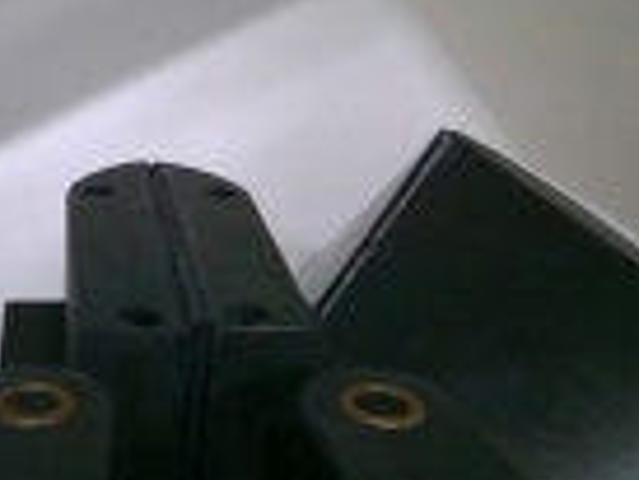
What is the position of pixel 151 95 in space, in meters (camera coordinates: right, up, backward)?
(-0.028, 0.024, -0.169)

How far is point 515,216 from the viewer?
109 mm

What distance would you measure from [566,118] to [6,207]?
0.087 meters

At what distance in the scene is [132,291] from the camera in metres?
0.091

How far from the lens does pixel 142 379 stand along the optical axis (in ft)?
0.275

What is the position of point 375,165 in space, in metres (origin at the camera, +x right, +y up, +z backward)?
(0.008, 0.012, -0.175)

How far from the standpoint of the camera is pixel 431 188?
11.0 centimetres

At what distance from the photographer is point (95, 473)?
6.6 centimetres

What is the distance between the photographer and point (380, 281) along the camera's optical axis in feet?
0.318

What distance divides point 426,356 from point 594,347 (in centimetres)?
1.6

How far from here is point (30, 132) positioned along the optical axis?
0.162 meters

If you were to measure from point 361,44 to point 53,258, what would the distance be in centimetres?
6.5

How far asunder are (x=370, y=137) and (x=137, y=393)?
10.0 cm

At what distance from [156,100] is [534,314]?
0.089 m

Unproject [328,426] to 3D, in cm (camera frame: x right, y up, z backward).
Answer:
(0.0, -1.4, -7.6)

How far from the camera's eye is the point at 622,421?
9.9 centimetres

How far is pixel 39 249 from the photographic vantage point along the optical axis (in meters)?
0.157

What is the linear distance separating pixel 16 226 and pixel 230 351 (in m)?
0.084
